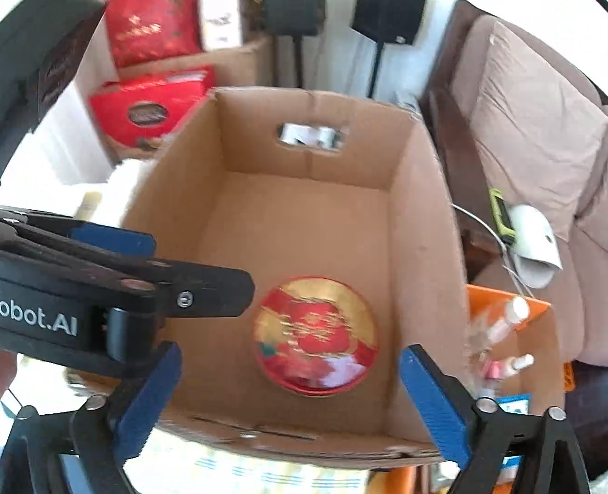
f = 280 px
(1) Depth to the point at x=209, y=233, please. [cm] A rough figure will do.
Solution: 35 centimeters
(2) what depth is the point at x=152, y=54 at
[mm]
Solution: 494 millimeters
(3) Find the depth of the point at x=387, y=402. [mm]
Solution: 250 millimeters
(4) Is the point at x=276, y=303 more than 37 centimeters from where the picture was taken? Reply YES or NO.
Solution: NO
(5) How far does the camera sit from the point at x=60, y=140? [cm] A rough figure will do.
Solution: 41 centimeters
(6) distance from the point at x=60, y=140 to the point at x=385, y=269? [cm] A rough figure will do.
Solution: 68 centimeters
